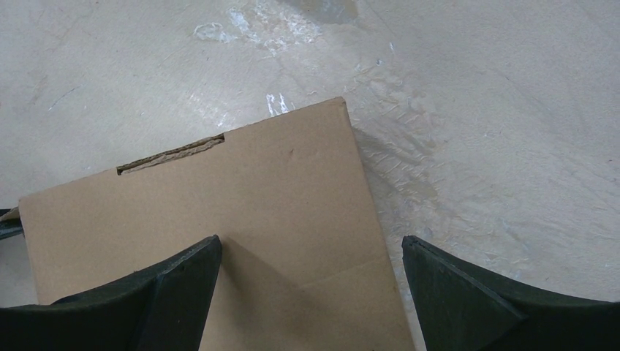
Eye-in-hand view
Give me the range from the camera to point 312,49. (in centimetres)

Around 21.4 centimetres.

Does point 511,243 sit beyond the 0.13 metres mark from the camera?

Yes.

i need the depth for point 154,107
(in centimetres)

Maybe 22.7 centimetres.

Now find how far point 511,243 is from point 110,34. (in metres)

I'd say 0.314 metres.

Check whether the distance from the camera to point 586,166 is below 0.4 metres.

Yes.

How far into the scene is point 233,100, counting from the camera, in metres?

Point 233,100 sits about 0.219 metres away.

